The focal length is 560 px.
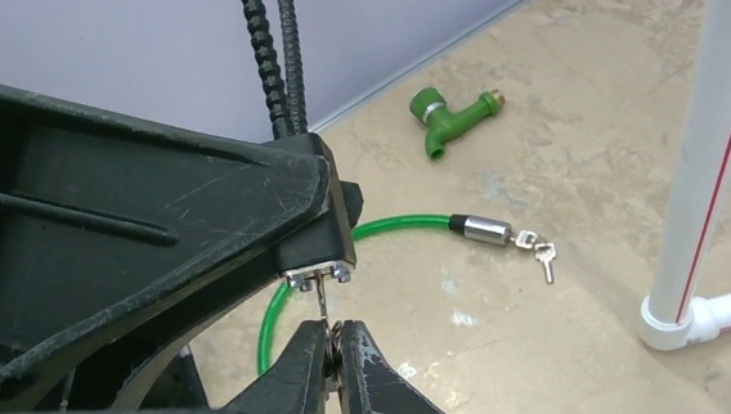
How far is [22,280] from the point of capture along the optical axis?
0.404 ft

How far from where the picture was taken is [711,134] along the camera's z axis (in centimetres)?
25.1

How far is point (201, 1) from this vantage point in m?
0.624

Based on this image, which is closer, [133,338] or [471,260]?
[133,338]

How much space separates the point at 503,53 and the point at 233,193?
640 mm

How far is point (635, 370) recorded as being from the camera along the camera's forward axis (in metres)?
0.433

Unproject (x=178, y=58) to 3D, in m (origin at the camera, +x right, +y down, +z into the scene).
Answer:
(-0.218, -0.172, 0.649)

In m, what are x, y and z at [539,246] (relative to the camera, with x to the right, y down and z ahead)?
(0.160, 0.037, 0.522)

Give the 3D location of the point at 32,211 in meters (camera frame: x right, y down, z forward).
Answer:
(-0.074, 0.001, 0.120)

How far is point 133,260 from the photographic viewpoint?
0.121 metres

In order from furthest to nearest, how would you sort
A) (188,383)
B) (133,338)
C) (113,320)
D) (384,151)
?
(384,151) → (188,383) → (133,338) → (113,320)

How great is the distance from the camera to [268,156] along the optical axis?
121 mm

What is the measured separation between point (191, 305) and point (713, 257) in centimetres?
46.1

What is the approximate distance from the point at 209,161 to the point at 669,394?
0.421 metres

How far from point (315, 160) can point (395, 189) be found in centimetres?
50.2

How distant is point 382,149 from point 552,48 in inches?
9.25

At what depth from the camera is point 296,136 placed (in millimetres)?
129

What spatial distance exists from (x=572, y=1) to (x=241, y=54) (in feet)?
1.366

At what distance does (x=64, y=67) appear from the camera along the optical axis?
0.596 metres

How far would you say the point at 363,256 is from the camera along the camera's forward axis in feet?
1.902

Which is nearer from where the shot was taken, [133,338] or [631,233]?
[133,338]

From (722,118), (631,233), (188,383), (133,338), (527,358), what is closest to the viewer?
(133,338)

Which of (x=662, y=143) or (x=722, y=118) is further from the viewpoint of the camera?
(x=662, y=143)
